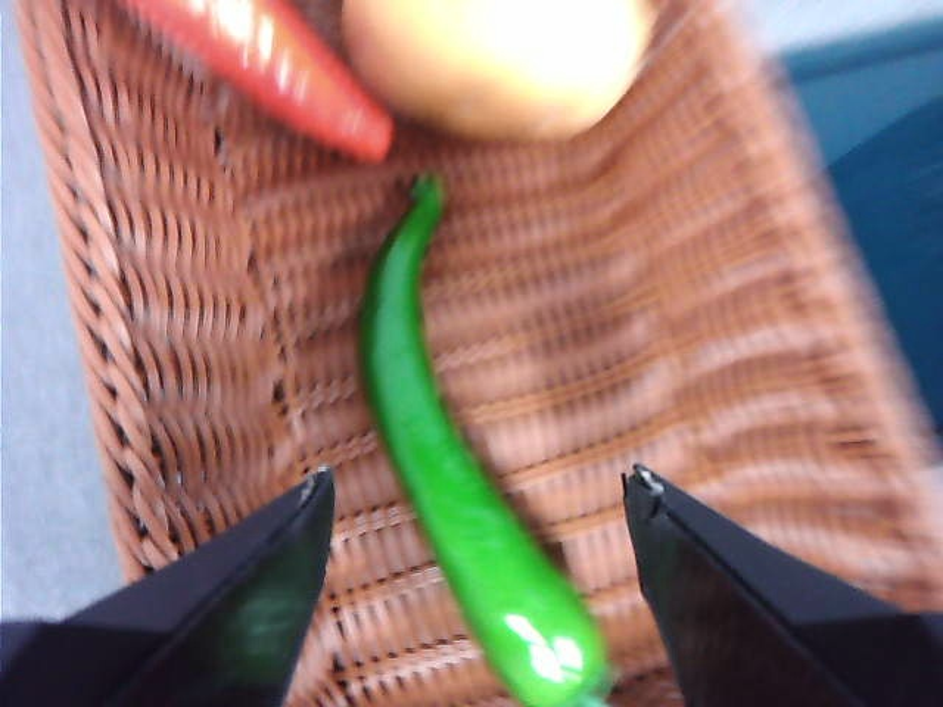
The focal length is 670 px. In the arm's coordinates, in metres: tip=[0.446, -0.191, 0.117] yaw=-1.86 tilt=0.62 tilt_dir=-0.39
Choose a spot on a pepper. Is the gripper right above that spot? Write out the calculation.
Pepper: pixel (456, 486)
Where the gripper would land: (467, 503)
Error right in the image ≈ -0.003 m
Error up in the image ≈ 0.004 m
Image right, in the arm's axes = (cos(yaw), sin(yaw)) = (cos(-1.86), sin(-1.86)) = (-0.285, -0.958)
Image up, in the arm's axes = (-sin(yaw), cos(yaw)) = (0.958, -0.285)
Move = error right × image right + error up × image up = -0.003 × (-0.285, -0.958) + 0.004 × (0.958, -0.285) = (0.005, 0.002) m
New position = tip + move = (0.446, -0.191) + (0.005, 0.002) = (0.451, -0.189) m
Length of the move = √(0.005² + 0.002²) = 0.005 m
Lined up (within 0.02 m)? 0.005 < 0.02, so yes
